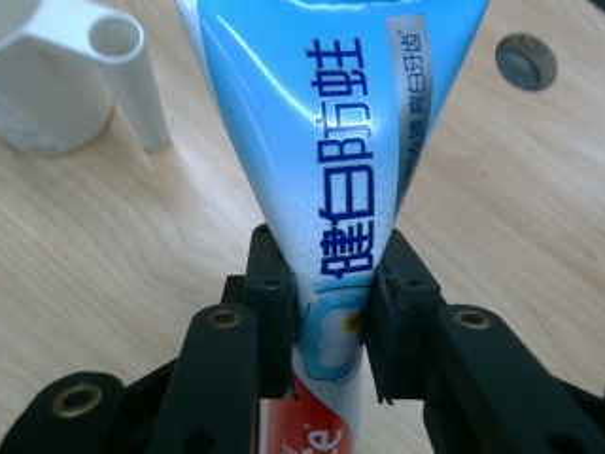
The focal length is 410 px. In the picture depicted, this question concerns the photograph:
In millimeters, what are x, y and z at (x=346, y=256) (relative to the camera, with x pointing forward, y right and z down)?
(80, 9, 6)

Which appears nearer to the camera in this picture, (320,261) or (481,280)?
(320,261)

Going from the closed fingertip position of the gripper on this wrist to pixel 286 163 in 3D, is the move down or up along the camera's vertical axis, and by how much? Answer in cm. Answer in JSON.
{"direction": "up", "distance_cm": 1.8}

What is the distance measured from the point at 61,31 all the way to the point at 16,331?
15.9 cm

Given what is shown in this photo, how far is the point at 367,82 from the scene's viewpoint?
2.74 inches

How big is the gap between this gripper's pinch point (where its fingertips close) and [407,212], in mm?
168

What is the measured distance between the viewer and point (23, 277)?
22.3 centimetres

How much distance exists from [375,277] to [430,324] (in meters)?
0.014

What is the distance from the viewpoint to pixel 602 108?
0.311 metres

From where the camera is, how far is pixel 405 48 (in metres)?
0.070

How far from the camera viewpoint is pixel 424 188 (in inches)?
10.76

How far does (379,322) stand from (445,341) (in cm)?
1.6

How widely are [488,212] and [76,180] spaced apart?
0.262 metres

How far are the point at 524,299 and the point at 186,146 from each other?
0.235 metres

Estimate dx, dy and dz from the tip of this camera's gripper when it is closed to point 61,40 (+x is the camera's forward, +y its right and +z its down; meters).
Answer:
(0.042, -0.098, -0.079)

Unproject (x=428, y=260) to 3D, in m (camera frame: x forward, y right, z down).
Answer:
(0.262, 0.079, 0.021)

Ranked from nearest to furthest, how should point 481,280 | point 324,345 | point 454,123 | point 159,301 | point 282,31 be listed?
point 282,31 → point 324,345 → point 159,301 → point 481,280 → point 454,123

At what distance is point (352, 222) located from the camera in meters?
0.077

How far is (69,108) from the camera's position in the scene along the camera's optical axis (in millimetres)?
206

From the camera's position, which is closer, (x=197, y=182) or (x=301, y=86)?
(x=301, y=86)

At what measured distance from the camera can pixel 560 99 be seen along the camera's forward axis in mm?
308

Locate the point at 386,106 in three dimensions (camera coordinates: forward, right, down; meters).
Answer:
(0.071, 0.014, -0.020)

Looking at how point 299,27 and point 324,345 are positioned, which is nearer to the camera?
point 299,27

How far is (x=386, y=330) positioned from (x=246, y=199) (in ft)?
0.610

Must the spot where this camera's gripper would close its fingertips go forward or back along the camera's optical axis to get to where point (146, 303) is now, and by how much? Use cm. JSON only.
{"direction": "forward", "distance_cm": 11.8}

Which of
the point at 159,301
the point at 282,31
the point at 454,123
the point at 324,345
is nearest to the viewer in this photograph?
the point at 282,31

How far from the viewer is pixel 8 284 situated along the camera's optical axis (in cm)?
22.1
